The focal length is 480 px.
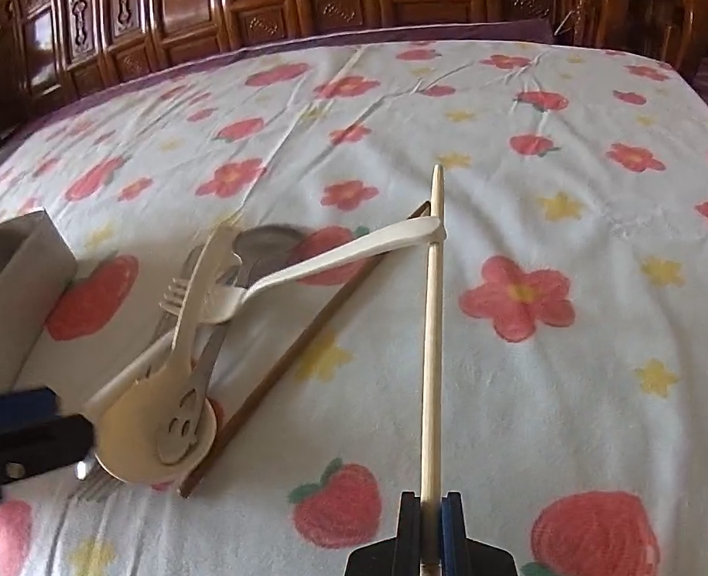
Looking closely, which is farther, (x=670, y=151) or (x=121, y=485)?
(x=670, y=151)

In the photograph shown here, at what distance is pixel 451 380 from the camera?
7.62 inches

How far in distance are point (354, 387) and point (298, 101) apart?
35.8cm

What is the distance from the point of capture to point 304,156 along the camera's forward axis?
363mm

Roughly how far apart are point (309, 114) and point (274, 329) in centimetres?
26.4

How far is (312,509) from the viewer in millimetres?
164

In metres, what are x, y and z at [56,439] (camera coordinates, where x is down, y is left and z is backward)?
(0.046, 0.109, -0.140)

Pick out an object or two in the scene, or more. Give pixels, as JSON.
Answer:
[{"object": "pale chopstick", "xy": [431, 350]}, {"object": "cream fork", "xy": [348, 257]}]

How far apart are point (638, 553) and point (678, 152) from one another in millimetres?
322

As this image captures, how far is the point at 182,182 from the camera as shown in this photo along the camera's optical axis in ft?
1.249

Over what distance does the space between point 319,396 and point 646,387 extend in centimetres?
14.2

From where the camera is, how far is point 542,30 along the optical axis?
0.928 metres

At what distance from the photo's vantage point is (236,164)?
37.9 centimetres

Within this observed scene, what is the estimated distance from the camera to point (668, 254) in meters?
0.228

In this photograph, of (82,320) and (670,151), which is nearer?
(82,320)

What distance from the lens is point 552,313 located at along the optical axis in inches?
8.25

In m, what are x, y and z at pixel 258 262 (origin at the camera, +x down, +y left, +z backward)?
(-0.016, 0.055, -0.270)
